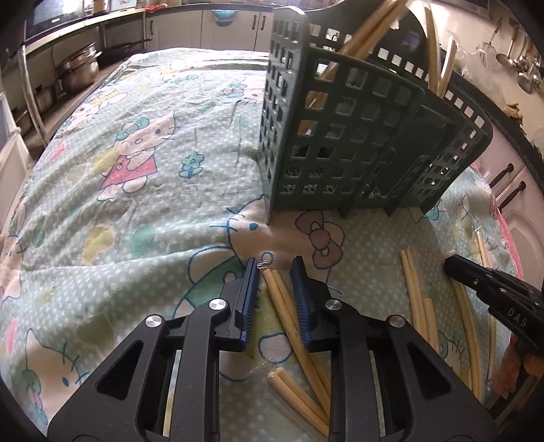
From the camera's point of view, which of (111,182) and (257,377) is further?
(111,182)

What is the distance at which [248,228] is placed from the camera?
0.129 metres

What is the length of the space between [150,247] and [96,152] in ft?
0.430

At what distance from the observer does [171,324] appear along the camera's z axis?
2.57 inches

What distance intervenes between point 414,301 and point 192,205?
0.558 feet

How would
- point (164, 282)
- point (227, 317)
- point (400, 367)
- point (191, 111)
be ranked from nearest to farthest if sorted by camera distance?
point (400, 367)
point (227, 317)
point (164, 282)
point (191, 111)

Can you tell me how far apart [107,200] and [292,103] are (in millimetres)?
144

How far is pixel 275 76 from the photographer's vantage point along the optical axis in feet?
0.315

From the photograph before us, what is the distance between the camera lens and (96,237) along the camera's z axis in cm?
10.7

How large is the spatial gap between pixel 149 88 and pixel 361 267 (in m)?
0.341

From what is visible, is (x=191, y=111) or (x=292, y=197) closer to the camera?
(x=292, y=197)

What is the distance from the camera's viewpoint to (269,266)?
4.67 inches

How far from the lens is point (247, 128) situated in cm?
19.0

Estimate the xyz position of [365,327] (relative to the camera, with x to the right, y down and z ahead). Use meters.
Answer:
(0.034, 0.040, 0.063)

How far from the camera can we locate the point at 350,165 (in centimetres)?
11.1

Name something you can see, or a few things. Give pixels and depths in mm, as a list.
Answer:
- green basket (340, 143): 96 mm

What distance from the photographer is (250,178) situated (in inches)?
6.12

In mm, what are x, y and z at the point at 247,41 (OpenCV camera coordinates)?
(-181, -1291, 1132)
